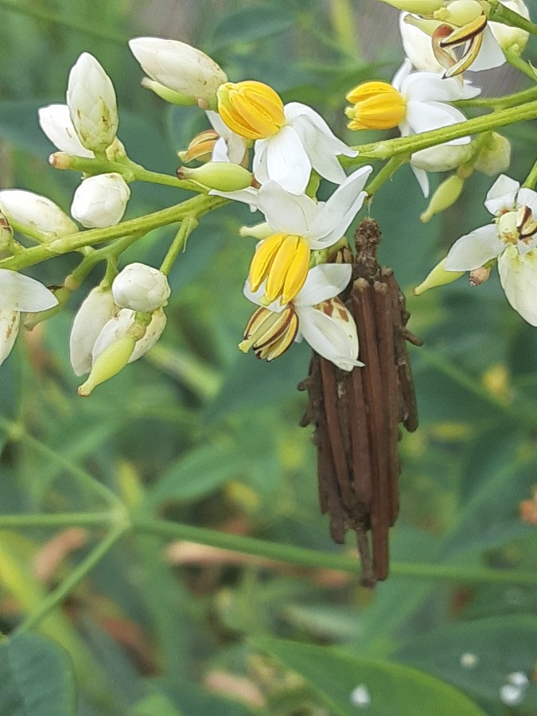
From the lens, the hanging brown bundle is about ninety-seven millimetres away.
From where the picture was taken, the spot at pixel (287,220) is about eighty-nine millimetres away.
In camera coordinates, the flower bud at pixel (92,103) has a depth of ninety millimetres.
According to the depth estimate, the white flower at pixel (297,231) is ninety millimetres from the camera.
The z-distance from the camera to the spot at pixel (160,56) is ninety-two millimetres.
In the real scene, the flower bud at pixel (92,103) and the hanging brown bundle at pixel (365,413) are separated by twenty-nine millimetres, point to point.
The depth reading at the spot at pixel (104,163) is ninety-two millimetres.
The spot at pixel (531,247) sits ninety-one millimetres from the camera.
